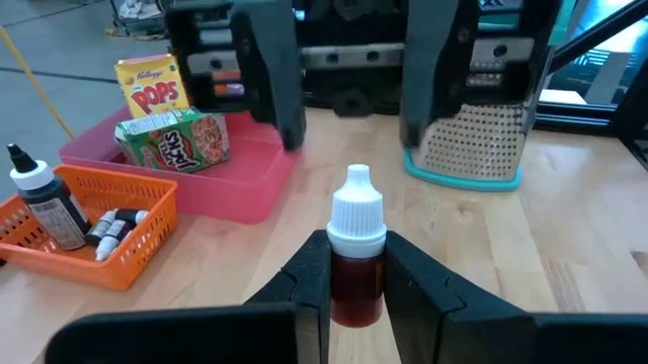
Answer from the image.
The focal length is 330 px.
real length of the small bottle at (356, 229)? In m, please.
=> 0.049m
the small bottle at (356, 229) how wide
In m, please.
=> 0.015m
